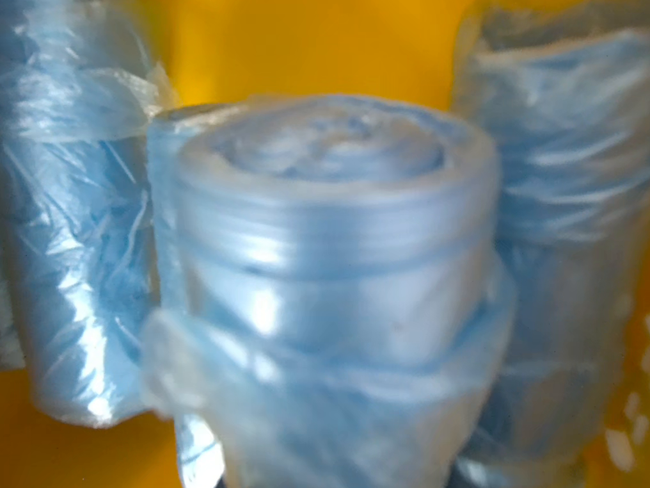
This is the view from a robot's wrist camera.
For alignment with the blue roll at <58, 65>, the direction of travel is left.
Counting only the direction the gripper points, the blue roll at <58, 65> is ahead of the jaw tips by 1.3 inches.
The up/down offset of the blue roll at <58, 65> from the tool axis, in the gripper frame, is 2.9 inches up.
